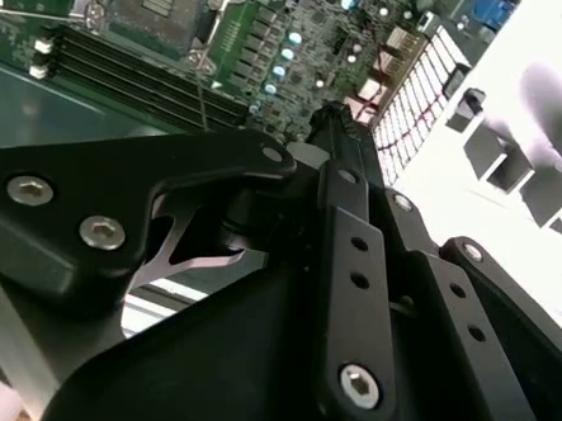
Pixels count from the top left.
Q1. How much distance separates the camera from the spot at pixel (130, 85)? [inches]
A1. ~14.3 in

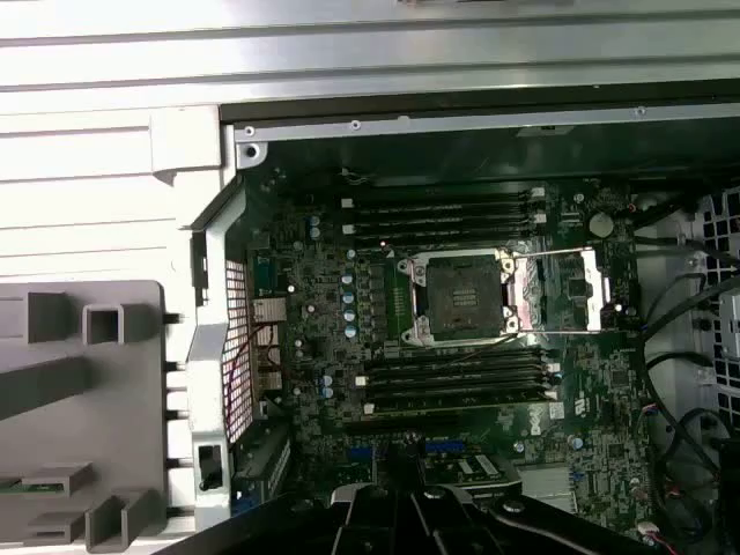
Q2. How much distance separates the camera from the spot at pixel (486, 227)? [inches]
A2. ~14.3 in

